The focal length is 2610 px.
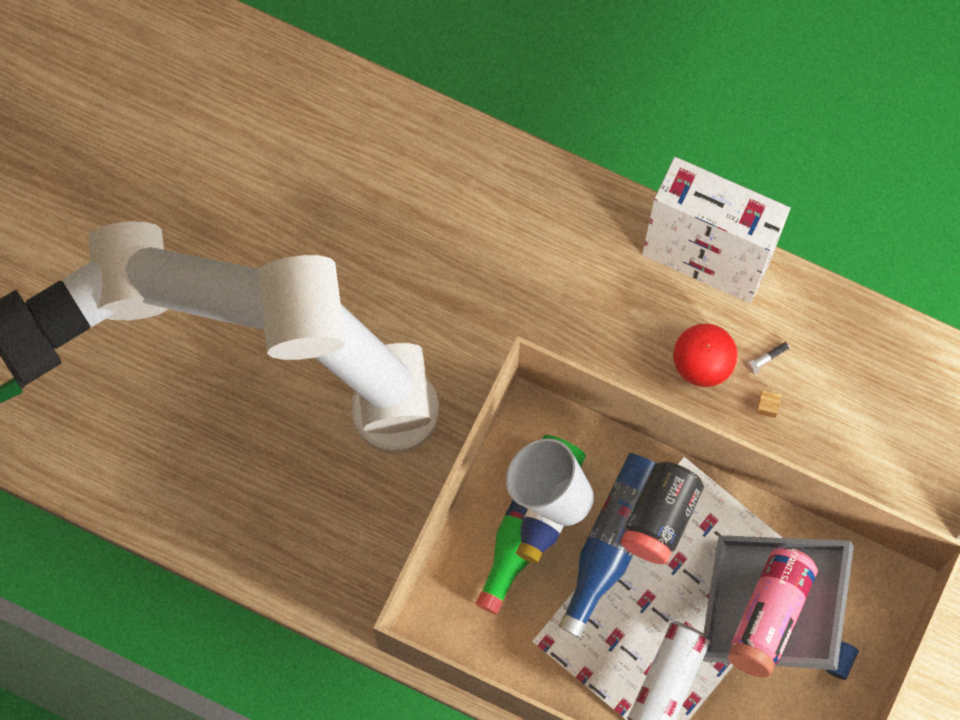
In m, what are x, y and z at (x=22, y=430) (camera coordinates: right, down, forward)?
(-0.586, 0.090, 3.344)

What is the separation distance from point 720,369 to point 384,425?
43.6 cm

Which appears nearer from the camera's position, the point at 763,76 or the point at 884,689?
the point at 884,689

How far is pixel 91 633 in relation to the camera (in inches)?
165.89

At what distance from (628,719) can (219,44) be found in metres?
1.058

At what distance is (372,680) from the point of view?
13.765ft

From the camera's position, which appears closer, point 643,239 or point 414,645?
point 414,645

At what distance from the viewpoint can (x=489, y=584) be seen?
127.92 inches

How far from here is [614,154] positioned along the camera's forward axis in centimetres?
442.6

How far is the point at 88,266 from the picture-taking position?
2.986 m

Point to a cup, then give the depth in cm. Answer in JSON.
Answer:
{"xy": [550, 482], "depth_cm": 320.4}

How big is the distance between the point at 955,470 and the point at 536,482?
55.7cm

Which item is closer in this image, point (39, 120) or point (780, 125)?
point (39, 120)

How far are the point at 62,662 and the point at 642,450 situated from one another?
2.665ft

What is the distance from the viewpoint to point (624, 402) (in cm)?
323.8

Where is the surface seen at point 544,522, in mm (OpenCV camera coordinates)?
(79, 199, 3203)

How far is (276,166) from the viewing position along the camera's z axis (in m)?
3.437

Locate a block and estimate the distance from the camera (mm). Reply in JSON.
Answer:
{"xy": [768, 404], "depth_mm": 3330}

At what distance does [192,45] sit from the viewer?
137.00 inches
